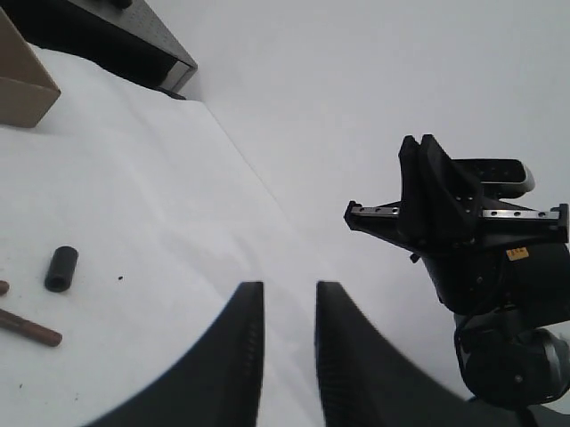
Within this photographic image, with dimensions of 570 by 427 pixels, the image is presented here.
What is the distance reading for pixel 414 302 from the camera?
731 millimetres

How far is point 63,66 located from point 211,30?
39.9 cm

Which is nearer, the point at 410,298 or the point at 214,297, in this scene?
the point at 214,297

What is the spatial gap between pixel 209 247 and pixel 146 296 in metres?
0.15

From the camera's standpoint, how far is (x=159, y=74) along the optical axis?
0.86 m

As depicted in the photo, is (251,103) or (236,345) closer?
(236,345)

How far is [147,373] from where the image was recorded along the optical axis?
0.34 meters

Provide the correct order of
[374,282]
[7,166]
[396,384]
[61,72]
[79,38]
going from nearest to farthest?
[396,384] → [7,166] → [61,72] → [79,38] → [374,282]

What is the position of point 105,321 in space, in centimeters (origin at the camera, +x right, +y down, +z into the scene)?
(-13.8, 9.7, 34.0)

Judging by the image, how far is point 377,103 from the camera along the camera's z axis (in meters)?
0.77

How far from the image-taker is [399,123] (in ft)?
2.46

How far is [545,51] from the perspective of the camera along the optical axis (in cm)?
66.0

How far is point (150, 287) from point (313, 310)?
0.948 feet

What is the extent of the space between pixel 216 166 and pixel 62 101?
273 mm

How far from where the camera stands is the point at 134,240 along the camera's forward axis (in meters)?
0.44

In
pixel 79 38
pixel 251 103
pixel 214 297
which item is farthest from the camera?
pixel 251 103

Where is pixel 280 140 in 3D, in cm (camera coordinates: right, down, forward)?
(-0.9, -10.3, 84.5)

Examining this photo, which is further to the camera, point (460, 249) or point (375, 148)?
point (375, 148)

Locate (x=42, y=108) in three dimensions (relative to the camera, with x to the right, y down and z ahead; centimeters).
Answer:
(-23.4, -8.3, 42.7)

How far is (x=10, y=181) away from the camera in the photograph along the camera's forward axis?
37.1 centimetres

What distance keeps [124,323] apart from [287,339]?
8.75 inches

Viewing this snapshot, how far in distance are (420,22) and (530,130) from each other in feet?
0.81

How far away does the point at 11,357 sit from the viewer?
0.877ft
